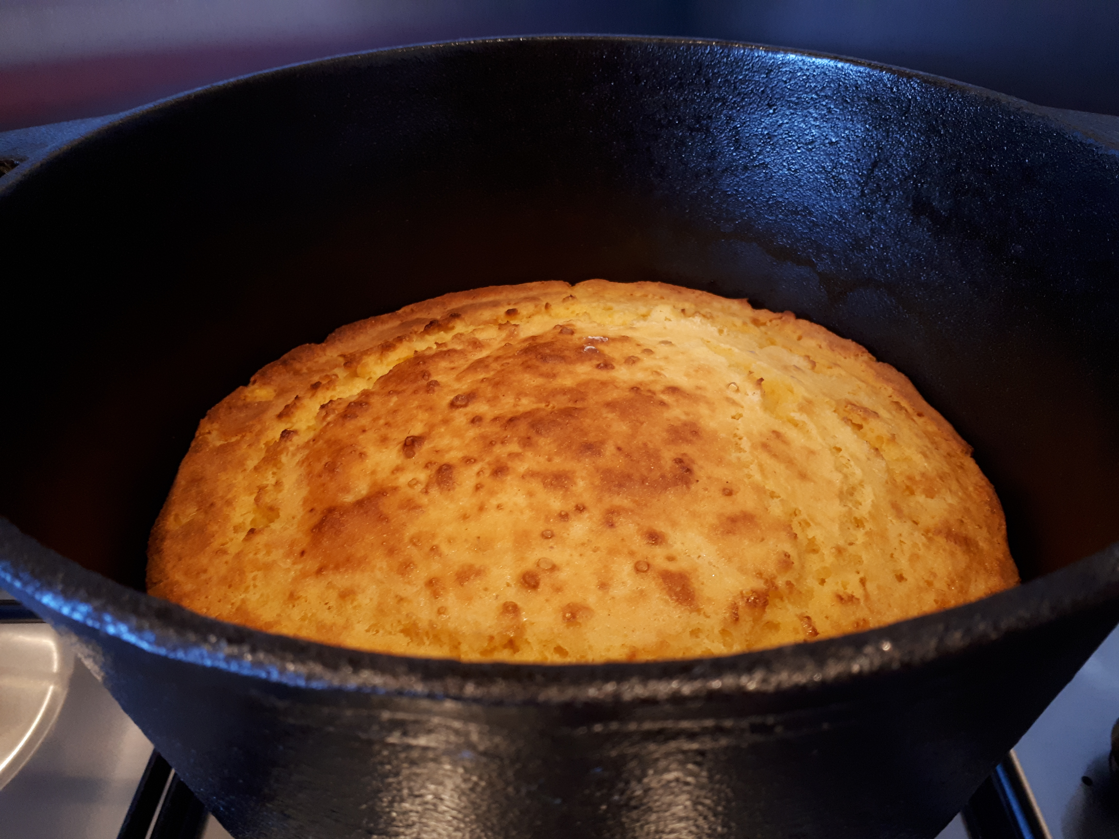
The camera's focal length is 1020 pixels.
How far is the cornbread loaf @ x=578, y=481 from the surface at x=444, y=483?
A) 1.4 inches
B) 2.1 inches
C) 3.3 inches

A)

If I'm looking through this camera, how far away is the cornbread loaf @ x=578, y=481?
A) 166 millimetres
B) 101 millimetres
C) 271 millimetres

C)

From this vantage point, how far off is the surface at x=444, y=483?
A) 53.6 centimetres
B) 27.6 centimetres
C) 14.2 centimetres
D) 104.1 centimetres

B)

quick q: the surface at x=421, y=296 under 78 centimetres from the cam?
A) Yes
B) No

A)

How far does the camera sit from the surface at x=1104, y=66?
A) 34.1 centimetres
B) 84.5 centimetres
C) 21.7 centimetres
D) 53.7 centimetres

A)

